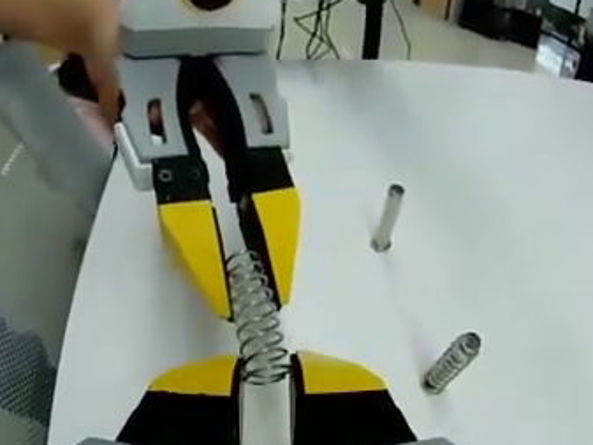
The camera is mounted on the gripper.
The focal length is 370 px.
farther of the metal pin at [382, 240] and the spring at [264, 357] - the metal pin
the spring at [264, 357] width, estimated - 1.6 centimeters
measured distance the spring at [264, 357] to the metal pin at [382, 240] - 18.3 centimeters
